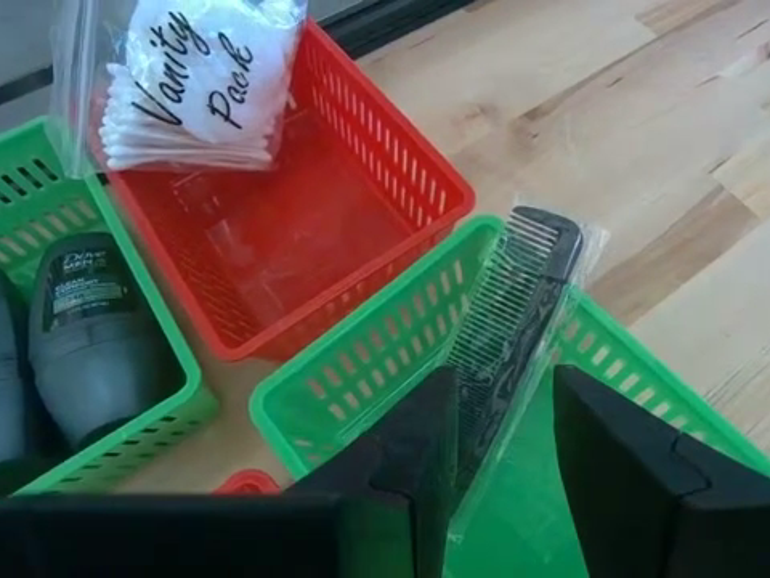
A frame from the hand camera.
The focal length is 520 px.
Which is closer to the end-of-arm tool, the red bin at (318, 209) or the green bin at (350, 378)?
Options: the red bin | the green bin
the green bin
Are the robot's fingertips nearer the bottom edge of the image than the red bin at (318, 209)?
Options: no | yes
yes
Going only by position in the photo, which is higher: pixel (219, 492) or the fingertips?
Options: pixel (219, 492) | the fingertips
the fingertips
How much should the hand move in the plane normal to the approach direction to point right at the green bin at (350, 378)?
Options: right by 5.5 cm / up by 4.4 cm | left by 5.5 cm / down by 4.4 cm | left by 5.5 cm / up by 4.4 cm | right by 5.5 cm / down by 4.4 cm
left by 5.5 cm / down by 4.4 cm
